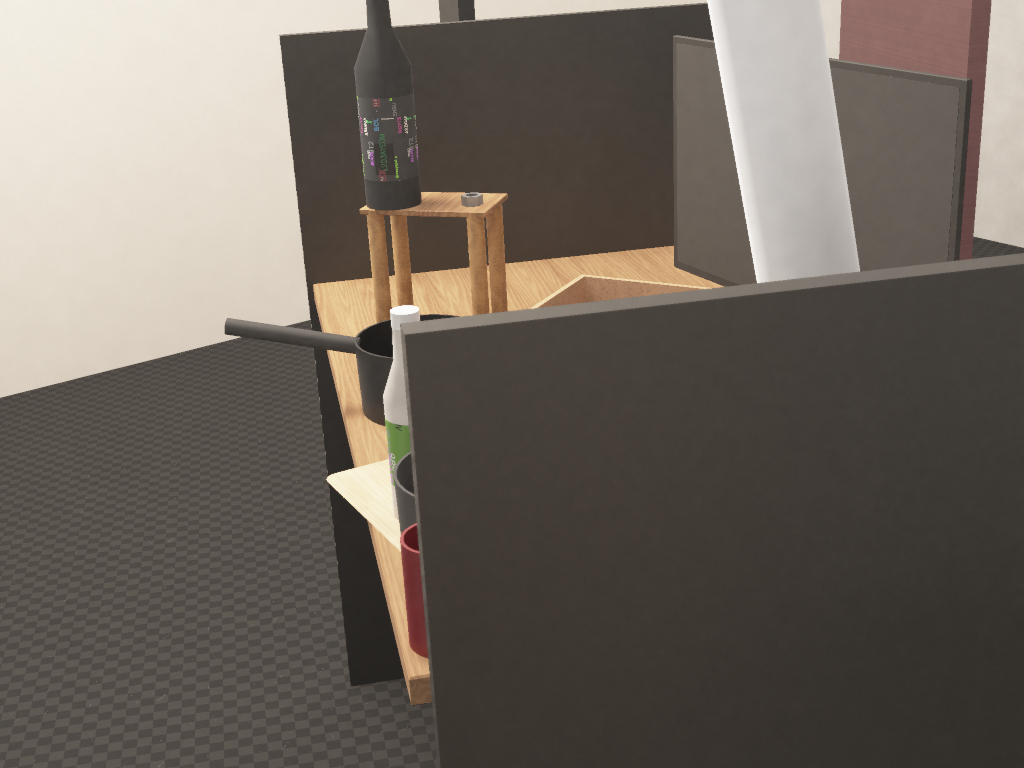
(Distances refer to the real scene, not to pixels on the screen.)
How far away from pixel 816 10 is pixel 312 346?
0.89 metres

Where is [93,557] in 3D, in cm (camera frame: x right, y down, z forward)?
(-96.3, 39.9, 312.1)

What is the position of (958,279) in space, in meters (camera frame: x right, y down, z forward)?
(0.267, -0.062, 0.810)

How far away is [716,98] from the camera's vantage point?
71.47 inches

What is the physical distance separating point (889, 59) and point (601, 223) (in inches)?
52.79

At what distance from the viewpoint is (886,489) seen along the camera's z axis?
85.2 centimetres

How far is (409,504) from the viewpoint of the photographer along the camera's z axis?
1.31 meters

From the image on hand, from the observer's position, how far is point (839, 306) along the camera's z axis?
80.0 centimetres

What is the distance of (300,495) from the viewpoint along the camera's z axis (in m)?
3.37

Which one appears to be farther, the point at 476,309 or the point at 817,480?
the point at 476,309

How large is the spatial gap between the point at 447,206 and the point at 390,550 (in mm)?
601

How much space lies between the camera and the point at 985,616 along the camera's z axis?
2.964 feet

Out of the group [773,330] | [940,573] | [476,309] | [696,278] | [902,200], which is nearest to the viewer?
[773,330]

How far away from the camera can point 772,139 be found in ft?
3.41

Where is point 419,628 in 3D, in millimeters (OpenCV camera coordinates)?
(-82, 216, 1198)

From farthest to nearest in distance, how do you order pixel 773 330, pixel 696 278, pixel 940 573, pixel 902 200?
pixel 696 278 > pixel 902 200 > pixel 940 573 > pixel 773 330

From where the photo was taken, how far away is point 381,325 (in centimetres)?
178.7

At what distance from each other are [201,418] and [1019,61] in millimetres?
3137

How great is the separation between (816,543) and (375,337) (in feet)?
3.32

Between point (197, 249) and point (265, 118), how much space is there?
47.5 centimetres

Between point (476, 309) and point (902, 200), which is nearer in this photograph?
point (902, 200)

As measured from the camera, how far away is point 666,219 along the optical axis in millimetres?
2380
